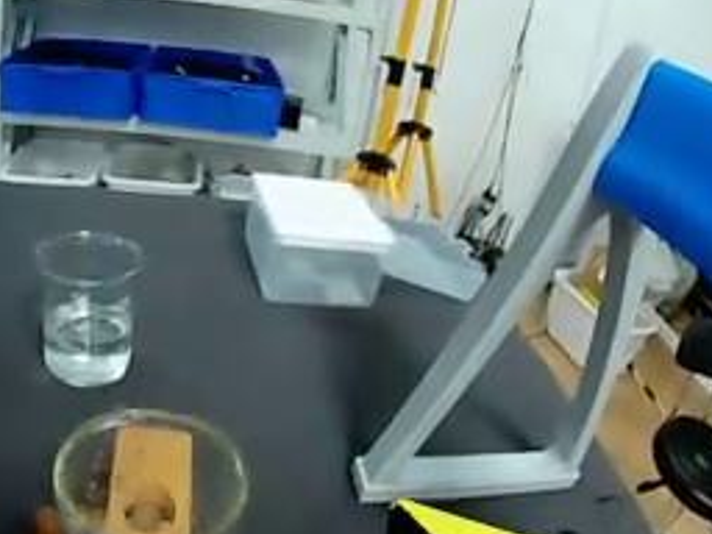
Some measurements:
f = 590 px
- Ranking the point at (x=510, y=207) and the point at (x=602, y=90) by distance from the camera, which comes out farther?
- The point at (x=510, y=207)
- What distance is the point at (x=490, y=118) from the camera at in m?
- 2.50 m
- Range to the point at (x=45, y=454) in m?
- 0.28 m
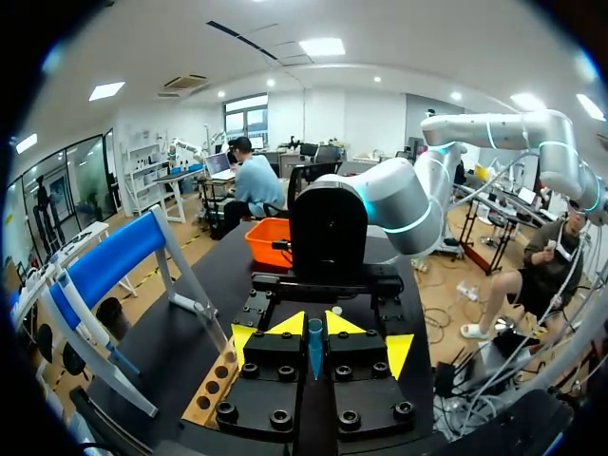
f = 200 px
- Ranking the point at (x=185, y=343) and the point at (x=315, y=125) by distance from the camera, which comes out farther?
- The point at (x=315, y=125)
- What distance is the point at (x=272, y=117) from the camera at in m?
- 4.69 m
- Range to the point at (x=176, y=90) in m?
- 2.60 m
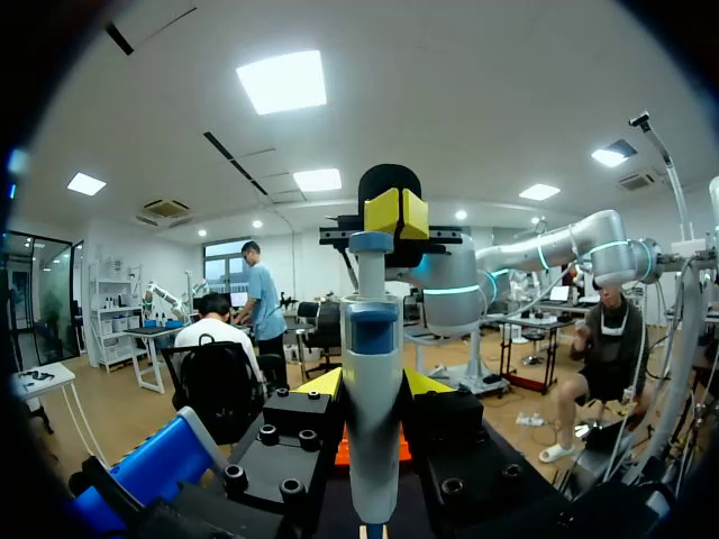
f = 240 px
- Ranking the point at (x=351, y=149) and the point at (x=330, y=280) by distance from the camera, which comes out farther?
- The point at (x=330, y=280)
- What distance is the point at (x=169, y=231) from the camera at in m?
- 3.52 m
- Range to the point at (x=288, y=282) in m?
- 5.13 m
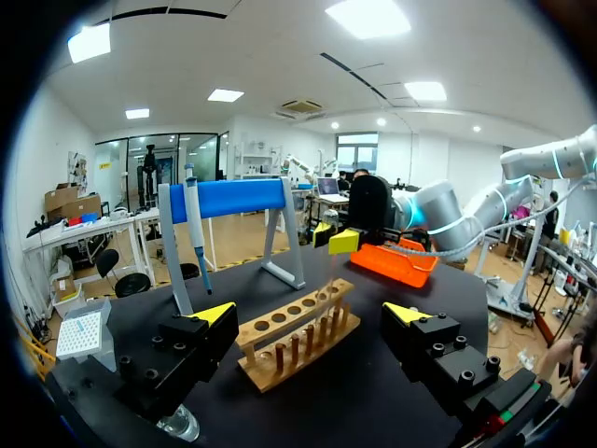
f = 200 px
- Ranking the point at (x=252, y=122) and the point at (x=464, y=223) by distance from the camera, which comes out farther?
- The point at (x=252, y=122)
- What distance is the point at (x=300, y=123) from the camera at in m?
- 4.71 m
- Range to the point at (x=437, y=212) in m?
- 0.36 m
